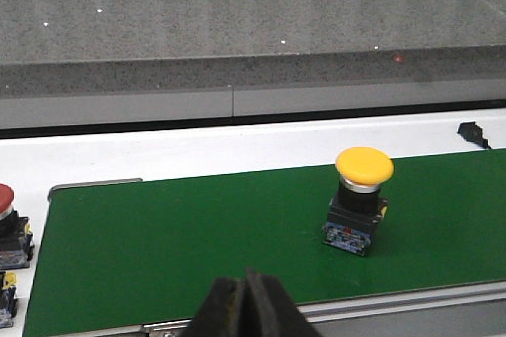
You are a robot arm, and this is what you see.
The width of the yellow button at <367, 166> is 3.8 centimetres.
